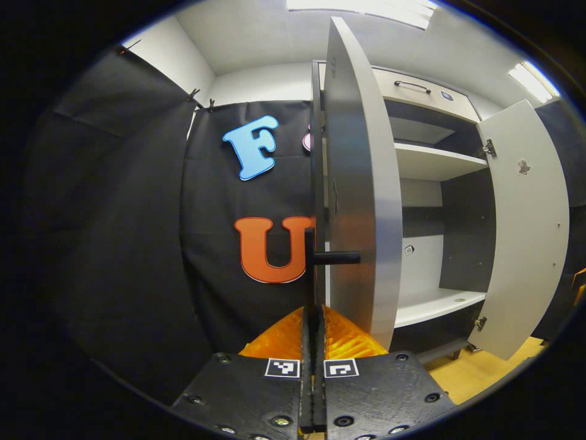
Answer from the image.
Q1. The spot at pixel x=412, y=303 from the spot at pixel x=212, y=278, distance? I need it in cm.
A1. 74.3 cm

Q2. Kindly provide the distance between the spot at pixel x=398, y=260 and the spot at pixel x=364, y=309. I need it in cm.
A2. 4.3 cm

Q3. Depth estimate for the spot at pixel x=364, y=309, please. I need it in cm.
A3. 10.3 cm

